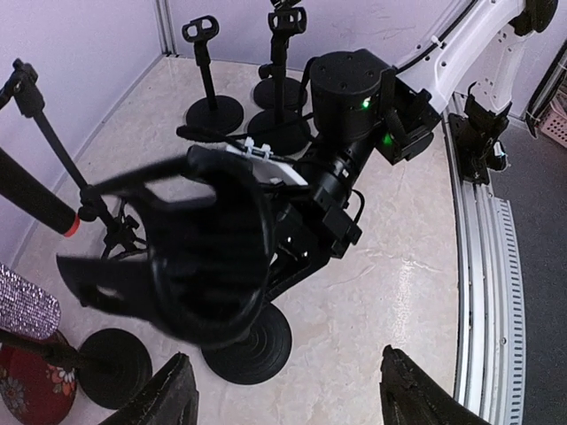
Measured left/right from the fingertips, the red flowered plate located at <38, 390> sits 34 cm left.
Measured left/right from the fingertips, the black microphone located at <20, 188> sits 25 cm left.
In the end effector frame, the vertical misalignment between the approach axis and the red flowered plate located at <38, 390> is 26 cm down.
The red flowered plate located at <38, 390> lies ahead of the gripper tips, along the gripper axis, by 9 cm.
Looking down the gripper's axis, the fingertips are behind the black microphone located at <20, 188> by 15 cm.
